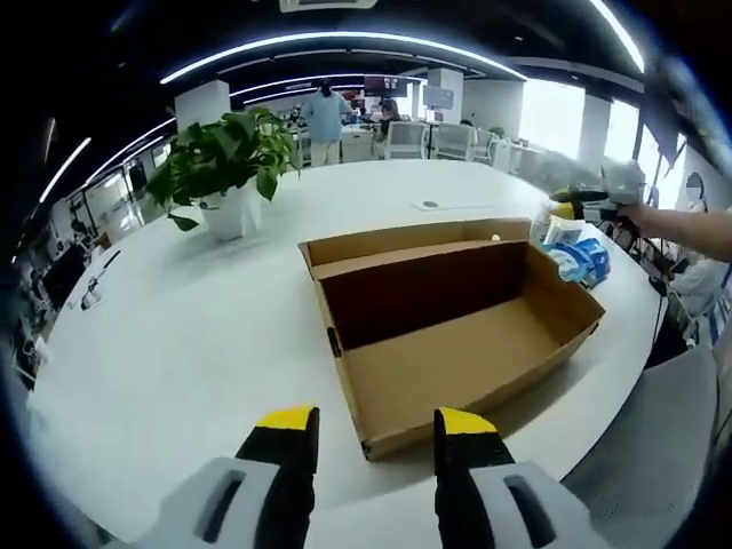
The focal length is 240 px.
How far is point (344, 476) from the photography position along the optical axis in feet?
0.56

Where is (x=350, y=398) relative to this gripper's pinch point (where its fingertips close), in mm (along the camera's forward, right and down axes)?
(19, -14, 13)

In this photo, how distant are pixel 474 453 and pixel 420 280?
21.1 cm

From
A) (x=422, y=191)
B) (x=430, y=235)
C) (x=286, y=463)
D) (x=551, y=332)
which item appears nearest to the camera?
(x=286, y=463)

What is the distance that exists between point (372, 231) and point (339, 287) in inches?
6.89

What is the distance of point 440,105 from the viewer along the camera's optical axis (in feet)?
8.62

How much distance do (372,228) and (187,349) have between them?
1.337ft

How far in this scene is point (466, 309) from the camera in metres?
0.31

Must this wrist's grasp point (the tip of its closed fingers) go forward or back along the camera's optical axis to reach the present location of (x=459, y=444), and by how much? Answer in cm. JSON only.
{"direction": "back", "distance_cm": 4.9}

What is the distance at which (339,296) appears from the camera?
0.790 ft

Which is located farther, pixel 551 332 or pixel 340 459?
pixel 551 332

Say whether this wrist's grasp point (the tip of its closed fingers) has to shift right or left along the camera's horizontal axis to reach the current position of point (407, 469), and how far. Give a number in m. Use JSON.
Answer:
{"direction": "right", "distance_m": 0.030}

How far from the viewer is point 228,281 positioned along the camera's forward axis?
1.201 ft

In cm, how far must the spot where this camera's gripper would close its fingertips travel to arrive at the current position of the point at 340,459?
11.6

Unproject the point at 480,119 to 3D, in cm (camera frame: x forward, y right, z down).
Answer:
(408.3, 242.3, -416.7)

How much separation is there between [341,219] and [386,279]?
0.33 metres

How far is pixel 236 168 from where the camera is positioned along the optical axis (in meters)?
0.35

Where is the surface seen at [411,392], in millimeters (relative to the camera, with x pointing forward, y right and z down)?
(229, 35, 96)

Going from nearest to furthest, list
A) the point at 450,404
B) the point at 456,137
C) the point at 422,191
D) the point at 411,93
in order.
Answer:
the point at 450,404 < the point at 422,191 < the point at 456,137 < the point at 411,93

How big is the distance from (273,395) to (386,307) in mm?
158

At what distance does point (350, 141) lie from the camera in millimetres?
2518

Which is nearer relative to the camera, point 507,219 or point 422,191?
point 507,219

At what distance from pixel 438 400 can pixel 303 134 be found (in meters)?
2.97

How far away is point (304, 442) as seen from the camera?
0.08 m

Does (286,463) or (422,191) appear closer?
(286,463)

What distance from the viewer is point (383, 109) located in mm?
2221

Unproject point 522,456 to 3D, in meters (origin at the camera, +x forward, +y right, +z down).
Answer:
(0.168, 0.144, 0.158)
